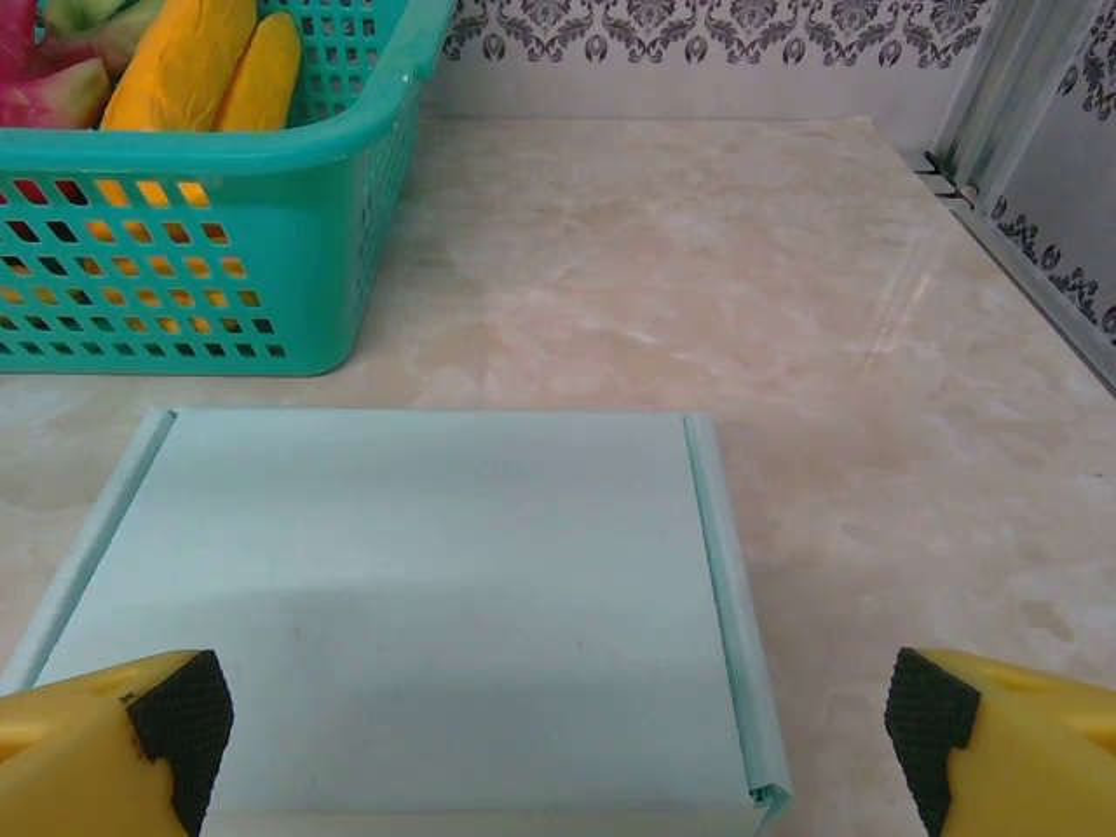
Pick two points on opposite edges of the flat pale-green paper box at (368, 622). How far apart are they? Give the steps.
Physical span: about 15.4 cm
Endpoints: (32, 622), (755, 622)
Span in the image = 755 - 32 = 723 px
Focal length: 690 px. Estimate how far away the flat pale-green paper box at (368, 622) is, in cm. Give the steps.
Depth = focal length * physical span / span in the image = 690 * 15.4 / 723 = 14.7 cm
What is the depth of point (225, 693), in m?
0.09
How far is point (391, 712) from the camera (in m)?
0.13
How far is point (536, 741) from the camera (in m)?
0.13
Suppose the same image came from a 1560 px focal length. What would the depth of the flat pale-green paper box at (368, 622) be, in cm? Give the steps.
Depth = focal length * physical span / span in the image = 1560 * 15.4 / 723 = 33.2 cm
